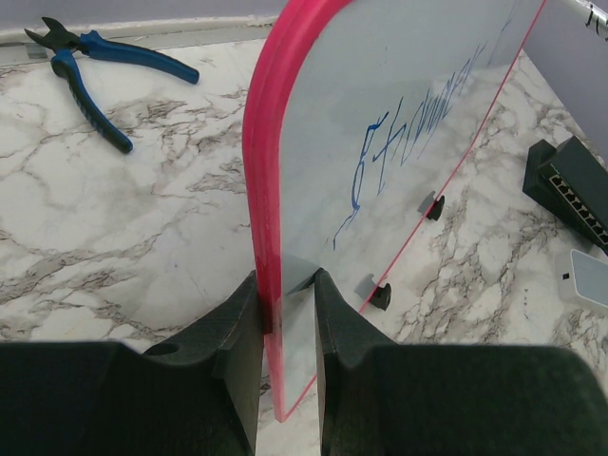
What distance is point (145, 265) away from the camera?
0.310 m

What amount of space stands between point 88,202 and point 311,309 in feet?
0.803

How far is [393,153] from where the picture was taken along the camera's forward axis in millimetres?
152

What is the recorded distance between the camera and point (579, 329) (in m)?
0.479

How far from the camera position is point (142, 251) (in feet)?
1.029

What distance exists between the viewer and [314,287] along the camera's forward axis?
5.79 inches

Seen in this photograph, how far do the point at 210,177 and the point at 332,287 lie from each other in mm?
268

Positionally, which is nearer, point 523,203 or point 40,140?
point 40,140

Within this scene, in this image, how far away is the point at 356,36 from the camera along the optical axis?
0.258ft

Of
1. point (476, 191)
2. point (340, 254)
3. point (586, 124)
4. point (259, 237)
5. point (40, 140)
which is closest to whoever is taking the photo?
point (259, 237)

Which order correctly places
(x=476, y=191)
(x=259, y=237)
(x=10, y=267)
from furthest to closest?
(x=476, y=191)
(x=10, y=267)
(x=259, y=237)

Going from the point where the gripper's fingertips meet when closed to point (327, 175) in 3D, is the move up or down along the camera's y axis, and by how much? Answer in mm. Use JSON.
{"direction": "up", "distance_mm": 35}

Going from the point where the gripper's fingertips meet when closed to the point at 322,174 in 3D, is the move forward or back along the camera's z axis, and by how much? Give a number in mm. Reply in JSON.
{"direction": "back", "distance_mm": 48}

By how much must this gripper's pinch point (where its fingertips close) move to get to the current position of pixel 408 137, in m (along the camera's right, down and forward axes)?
(0.050, -0.060, 0.010)

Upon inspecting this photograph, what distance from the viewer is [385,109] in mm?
115

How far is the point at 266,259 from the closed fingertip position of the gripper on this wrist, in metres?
0.054

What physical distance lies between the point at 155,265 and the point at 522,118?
0.613 meters

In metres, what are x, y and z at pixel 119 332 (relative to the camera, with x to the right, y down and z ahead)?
(-0.145, 0.077, 0.285)

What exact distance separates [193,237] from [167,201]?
0.132 ft

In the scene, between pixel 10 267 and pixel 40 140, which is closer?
pixel 10 267

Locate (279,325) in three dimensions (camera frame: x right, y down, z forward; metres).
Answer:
(-0.010, 0.034, 0.137)

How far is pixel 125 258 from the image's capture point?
1.005 feet

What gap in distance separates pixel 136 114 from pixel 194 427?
1.192 feet

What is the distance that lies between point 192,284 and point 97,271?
7.4cm

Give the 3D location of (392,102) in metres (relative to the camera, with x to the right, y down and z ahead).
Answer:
(0.027, -0.041, 0.118)

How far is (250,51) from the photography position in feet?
1.457
